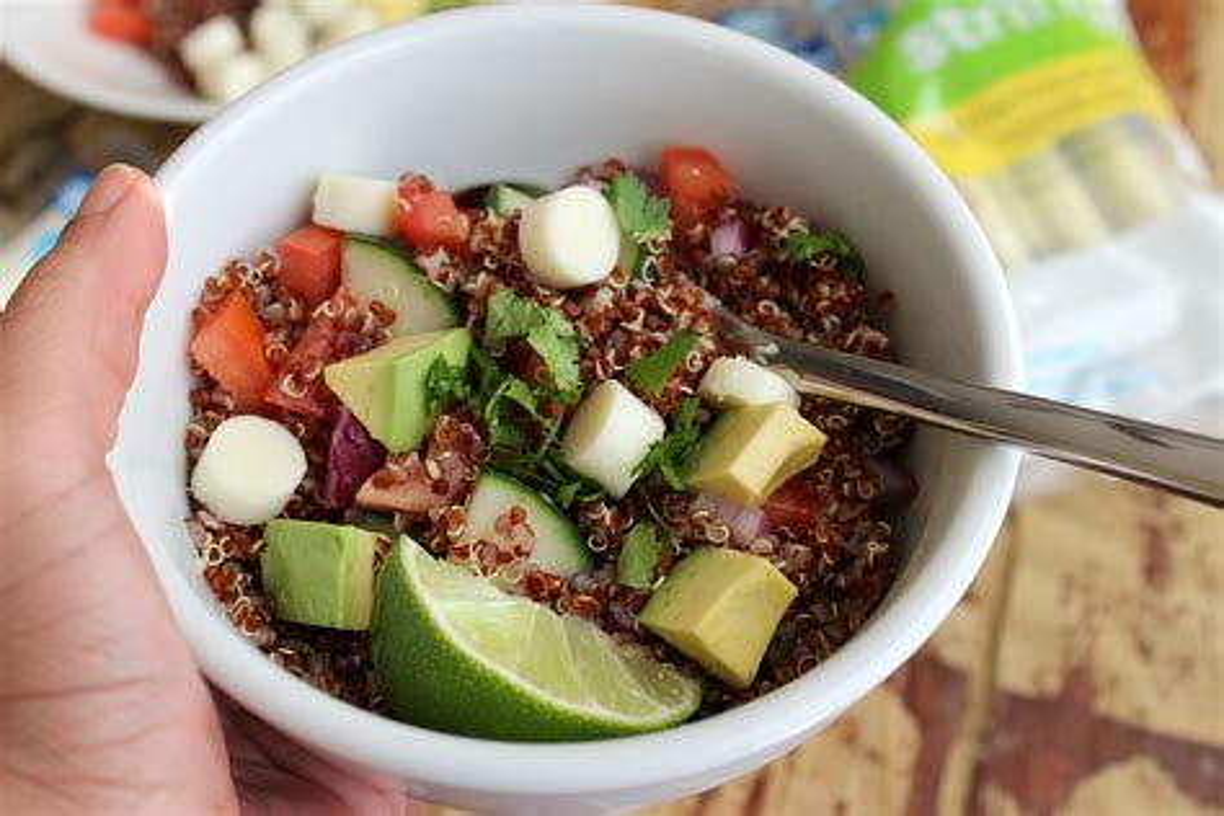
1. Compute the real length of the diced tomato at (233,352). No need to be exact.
Around 21 mm
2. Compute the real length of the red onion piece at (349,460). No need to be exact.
Around 17 mm
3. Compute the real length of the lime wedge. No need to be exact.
Around 58 mm
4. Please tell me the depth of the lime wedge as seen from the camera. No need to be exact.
Around 406 mm
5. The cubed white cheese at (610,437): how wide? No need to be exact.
Around 17 mm
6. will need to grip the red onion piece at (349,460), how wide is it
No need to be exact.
Around 10 mm
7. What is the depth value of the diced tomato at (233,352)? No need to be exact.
Around 444 mm
